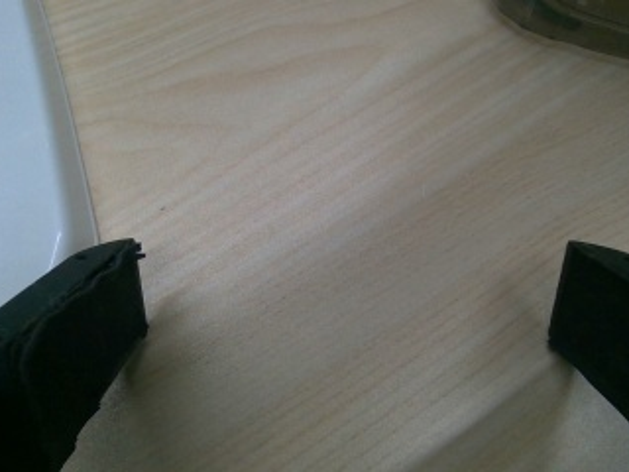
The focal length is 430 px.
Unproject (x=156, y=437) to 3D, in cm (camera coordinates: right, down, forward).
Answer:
(-3.3, 4.2, 8.9)

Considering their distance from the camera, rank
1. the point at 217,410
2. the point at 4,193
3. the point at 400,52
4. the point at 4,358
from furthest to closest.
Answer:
the point at 400,52 > the point at 4,193 > the point at 217,410 > the point at 4,358

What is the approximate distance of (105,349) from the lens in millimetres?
74

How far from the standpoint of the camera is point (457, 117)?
12.6 cm

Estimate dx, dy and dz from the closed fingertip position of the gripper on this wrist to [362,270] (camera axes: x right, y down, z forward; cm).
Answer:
(0.4, 0.1, -0.8)

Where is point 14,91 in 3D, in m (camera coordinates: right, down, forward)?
(-0.093, -0.045, 0.130)

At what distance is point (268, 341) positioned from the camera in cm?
9.8

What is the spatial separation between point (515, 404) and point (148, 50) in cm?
14.5

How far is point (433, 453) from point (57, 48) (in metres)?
0.161

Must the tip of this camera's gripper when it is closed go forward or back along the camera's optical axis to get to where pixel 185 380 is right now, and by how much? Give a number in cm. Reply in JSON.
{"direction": "back", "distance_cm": 2.0}

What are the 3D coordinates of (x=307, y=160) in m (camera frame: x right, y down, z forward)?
(-0.002, -0.021, 0.119)

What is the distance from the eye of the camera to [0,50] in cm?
13.7

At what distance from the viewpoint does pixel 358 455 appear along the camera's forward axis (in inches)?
3.45

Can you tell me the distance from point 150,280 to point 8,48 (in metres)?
0.100

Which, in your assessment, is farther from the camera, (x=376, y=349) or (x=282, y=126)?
(x=282, y=126)

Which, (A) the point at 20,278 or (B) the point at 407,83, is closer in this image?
(A) the point at 20,278

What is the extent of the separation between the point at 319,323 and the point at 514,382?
0.045m

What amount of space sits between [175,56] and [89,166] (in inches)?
1.84

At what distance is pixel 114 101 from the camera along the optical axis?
0.422ft

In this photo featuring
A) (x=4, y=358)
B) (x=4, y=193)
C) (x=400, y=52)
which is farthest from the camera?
(x=400, y=52)

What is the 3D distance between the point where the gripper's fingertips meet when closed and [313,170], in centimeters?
2.7

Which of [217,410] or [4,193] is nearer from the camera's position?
[217,410]

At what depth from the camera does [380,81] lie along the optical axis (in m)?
0.132

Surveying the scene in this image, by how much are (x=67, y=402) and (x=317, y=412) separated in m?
0.048

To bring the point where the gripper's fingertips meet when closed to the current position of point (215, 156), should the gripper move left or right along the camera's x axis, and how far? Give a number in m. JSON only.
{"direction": "left", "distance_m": 0.036}

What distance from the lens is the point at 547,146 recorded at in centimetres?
12.2

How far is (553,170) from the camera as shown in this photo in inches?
4.66
